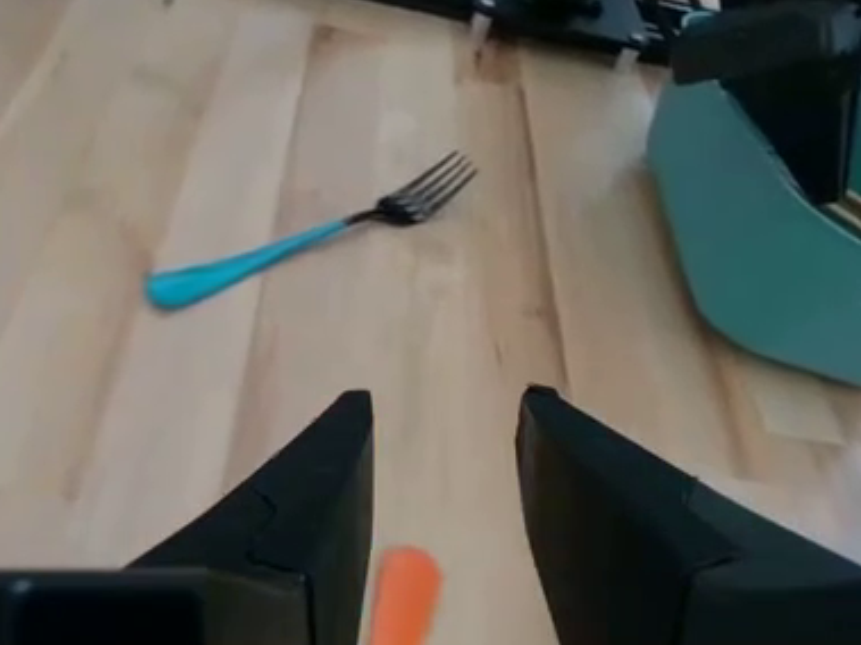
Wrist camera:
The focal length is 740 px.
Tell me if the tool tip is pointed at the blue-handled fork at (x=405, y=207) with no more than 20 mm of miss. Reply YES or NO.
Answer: NO
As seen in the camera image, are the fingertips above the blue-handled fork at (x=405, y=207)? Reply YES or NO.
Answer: NO
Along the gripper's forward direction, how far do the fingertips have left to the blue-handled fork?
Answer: About 263 mm
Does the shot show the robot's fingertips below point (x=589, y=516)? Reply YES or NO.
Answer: NO
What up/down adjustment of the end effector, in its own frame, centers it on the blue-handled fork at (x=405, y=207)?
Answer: 35 mm down
